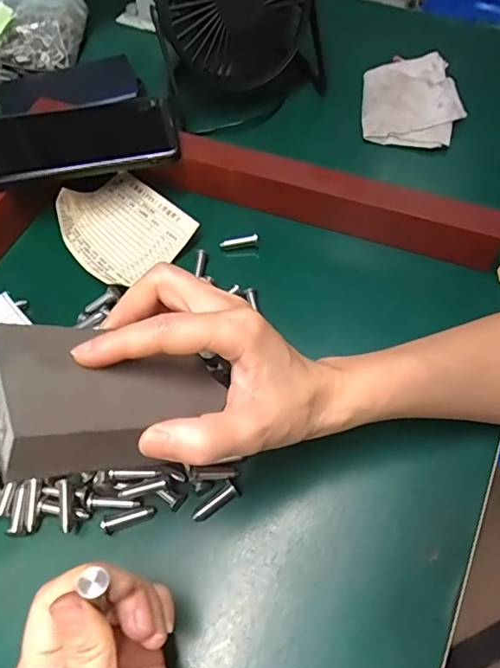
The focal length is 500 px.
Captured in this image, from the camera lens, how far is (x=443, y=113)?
1.451ft

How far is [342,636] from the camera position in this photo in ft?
0.841

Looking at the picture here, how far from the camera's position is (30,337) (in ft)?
0.737

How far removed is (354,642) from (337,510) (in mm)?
70

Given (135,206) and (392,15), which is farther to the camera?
(392,15)

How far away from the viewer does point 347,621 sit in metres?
0.260

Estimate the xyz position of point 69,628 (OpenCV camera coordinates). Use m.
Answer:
(-0.070, 0.114, 0.192)

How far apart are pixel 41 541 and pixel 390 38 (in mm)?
656

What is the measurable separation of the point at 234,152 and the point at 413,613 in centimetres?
34.2

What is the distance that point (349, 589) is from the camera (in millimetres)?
268

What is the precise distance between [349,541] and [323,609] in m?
0.039

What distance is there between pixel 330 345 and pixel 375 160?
18.0 cm

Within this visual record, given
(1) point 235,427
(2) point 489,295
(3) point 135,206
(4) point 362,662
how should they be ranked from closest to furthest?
(1) point 235,427 < (4) point 362,662 < (2) point 489,295 < (3) point 135,206

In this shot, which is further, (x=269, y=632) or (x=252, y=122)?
(x=252, y=122)

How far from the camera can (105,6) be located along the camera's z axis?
1.852ft

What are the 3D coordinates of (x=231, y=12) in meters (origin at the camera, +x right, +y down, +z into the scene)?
(-0.014, -0.260, 0.417)

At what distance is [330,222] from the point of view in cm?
39.5

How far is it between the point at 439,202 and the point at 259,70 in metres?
0.214

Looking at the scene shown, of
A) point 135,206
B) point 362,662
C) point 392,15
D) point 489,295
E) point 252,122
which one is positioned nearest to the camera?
point 362,662

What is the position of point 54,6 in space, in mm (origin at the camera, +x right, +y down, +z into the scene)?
(-193, -325, 522)

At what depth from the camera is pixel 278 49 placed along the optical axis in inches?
17.84

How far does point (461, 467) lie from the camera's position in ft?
1.002
